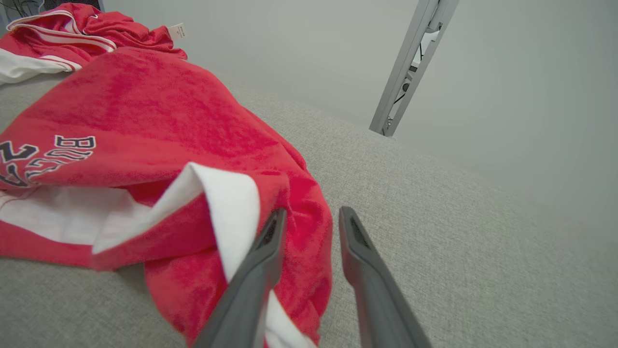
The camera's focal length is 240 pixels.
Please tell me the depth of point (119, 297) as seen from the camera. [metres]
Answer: It's roughly 0.121 metres from the lens.
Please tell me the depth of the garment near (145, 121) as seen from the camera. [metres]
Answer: It's roughly 0.155 metres from the lens.
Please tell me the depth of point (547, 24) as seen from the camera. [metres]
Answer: It's roughly 0.392 metres from the lens.
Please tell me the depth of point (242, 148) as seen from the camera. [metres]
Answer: It's roughly 0.150 metres from the lens.
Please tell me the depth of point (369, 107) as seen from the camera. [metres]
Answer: It's roughly 0.605 metres from the lens.
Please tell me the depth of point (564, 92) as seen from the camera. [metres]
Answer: It's roughly 0.430 metres from the lens.
